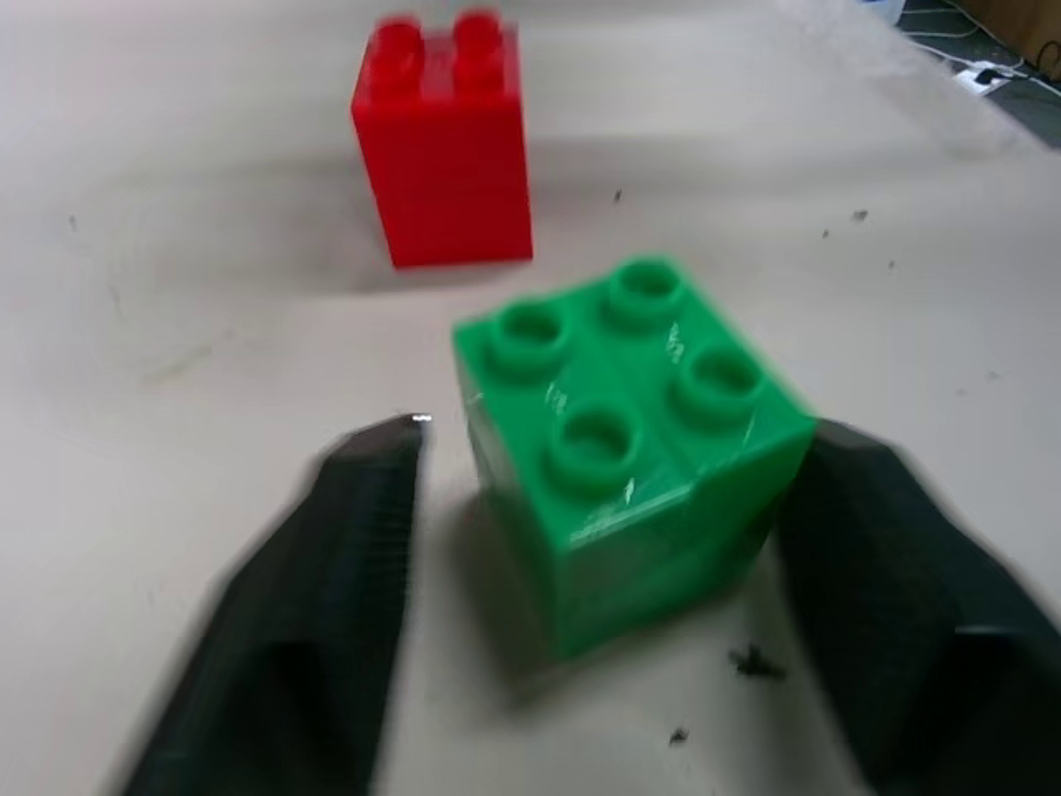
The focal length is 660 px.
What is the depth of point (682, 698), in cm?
8.6
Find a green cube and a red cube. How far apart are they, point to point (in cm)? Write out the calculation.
Green cube: pixel (640, 441), depth ≈ 7.2 cm
Red cube: pixel (445, 141), depth ≈ 12.1 cm
Offset across the image ≈ 6.0 cm
Depth offset = 12.1 - 7.2 = 4.9 cm
Distance = sqrt(offset across the image^2 + depth offset^2) = sqrt(6.0^2 + 4.9^2) = 7.7 cm
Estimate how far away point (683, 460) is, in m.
0.07
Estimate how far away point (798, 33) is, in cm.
21.0
